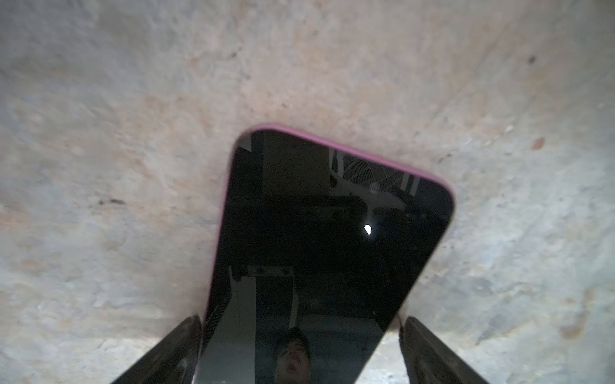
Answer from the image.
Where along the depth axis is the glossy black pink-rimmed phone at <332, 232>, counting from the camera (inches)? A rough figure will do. Roughly 3 inches from the viewpoint.
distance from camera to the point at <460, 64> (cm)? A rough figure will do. 6 centimeters.
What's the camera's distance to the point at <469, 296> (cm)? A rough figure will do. Around 9 centimeters.
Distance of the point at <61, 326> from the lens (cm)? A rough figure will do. 9 centimeters from the camera.
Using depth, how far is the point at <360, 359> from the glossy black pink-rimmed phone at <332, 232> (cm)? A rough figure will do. Around 7 centimeters, point to point.
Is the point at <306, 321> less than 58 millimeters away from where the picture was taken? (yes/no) No.
